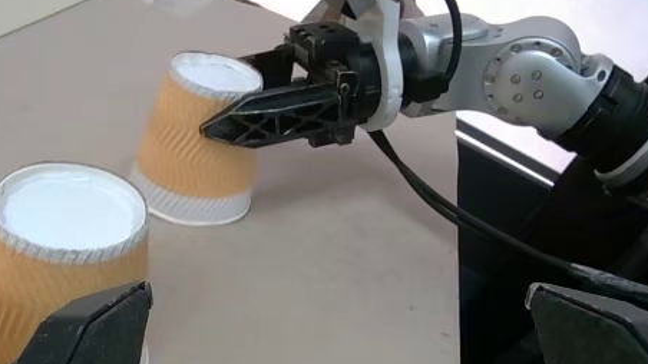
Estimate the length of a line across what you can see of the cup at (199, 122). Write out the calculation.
True size: about 10.6 cm
Opposite edges: (185, 224), (209, 53)
Size in pixels = sqrt((209 - 185)^2 + (224 - 53)^2) = 173 px
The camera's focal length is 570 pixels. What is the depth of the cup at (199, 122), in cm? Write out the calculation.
Depth = focal length * true size / size in pixels = 570 * 10.6 / 173 = 34.9 cm
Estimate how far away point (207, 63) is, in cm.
33.1
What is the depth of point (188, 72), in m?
0.314
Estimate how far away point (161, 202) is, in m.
0.355
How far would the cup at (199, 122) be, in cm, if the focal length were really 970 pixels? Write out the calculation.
Depth = focal length * true size / size in pixels = 970 * 10.6 / 173 = 59.4 cm
